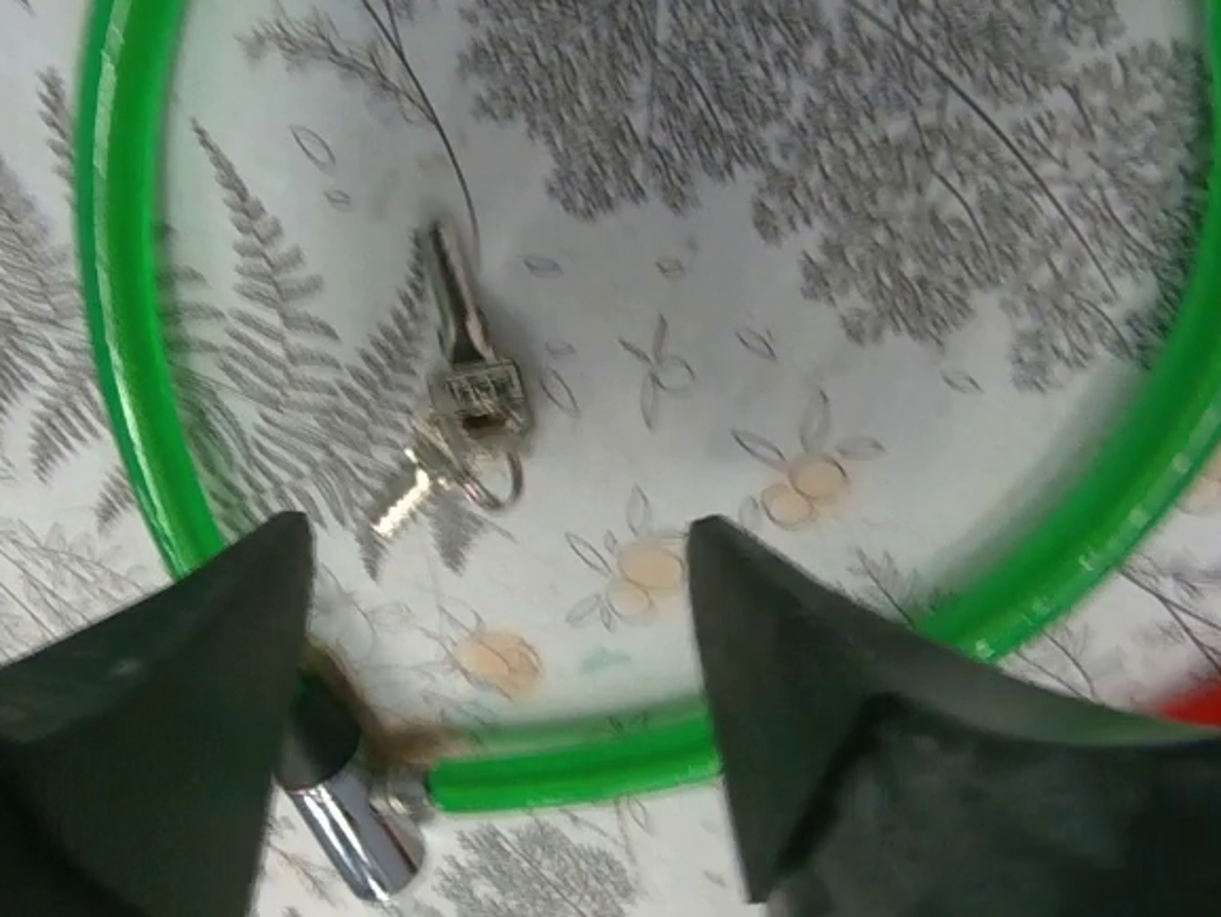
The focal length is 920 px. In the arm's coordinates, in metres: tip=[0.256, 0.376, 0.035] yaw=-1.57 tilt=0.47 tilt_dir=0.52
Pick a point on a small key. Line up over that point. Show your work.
Small key: at (474, 387)
Where the gripper would land: (537, 454)
Offset right in the image ~ -0.011 m
Offset up in the image ~ 0.014 m
Image right, in the arm's axes = (cos(yaw), sin(yaw)) = (cos(-1.57), sin(-1.57)) = (0.001, -1.000)
Image up, in the arm's axes = (-sin(yaw), cos(yaw)) = (1.000, 0.001)
Move = offset right * image right + offset up * image up = -0.011 * (0.001, -1.000) + 0.014 * (1.000, 0.001) = (0.014, 0.011) m
Target = tip + move = (0.256, 0.376) + (0.014, 0.011) = (0.270, 0.387) m
Distance to move = sqrt(0.014**2 + 0.011**2) = 0.018 m
Already lined up (within 0.02 m)? 0.018 < 0.02, so yes
